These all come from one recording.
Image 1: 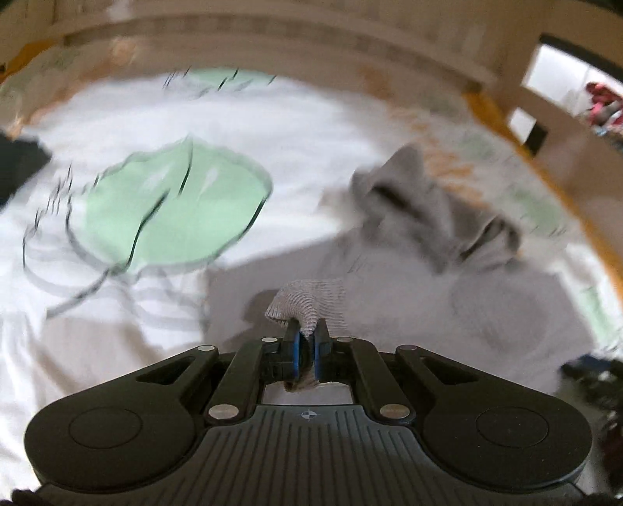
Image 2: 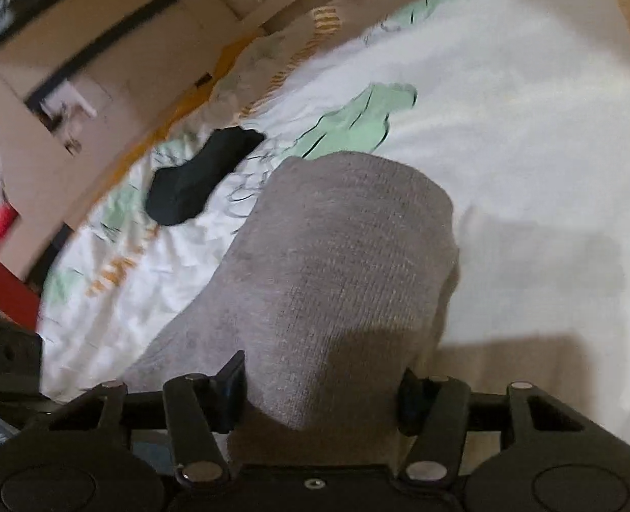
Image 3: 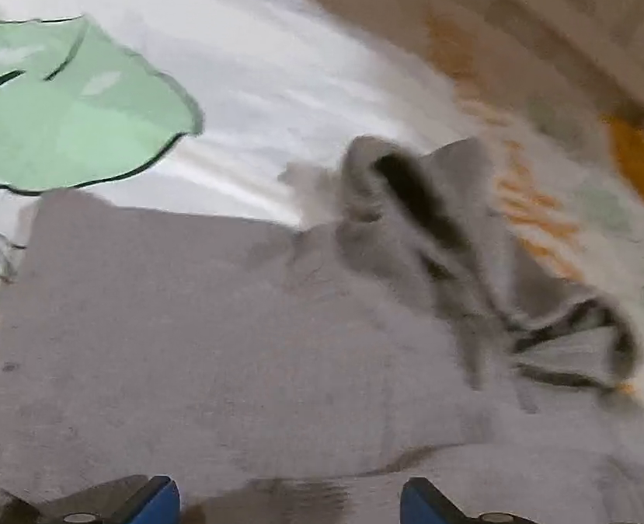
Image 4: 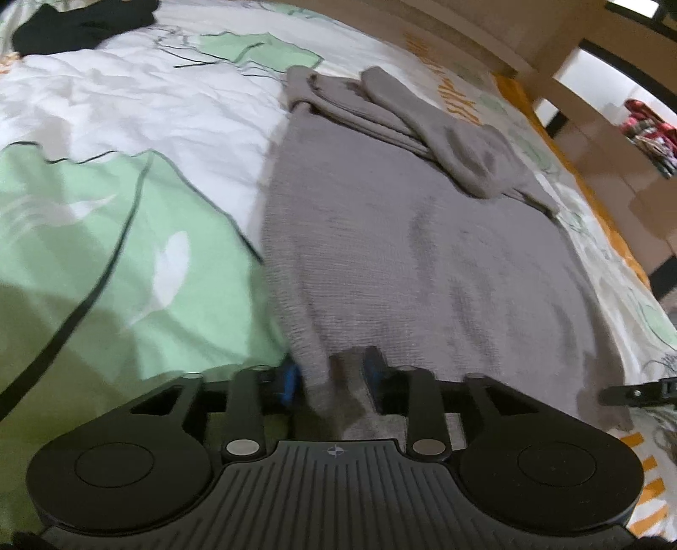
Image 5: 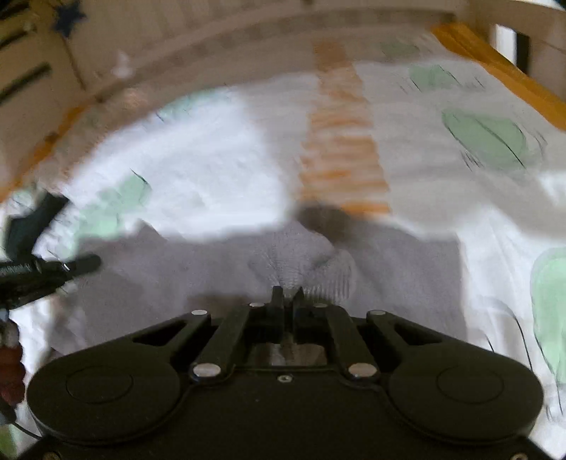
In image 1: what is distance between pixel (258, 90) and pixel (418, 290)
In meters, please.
0.505

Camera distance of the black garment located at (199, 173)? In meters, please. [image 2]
0.651

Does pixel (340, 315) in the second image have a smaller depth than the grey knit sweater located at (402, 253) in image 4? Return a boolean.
True

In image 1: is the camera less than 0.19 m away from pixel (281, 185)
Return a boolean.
False

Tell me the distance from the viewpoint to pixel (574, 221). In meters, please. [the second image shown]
0.172

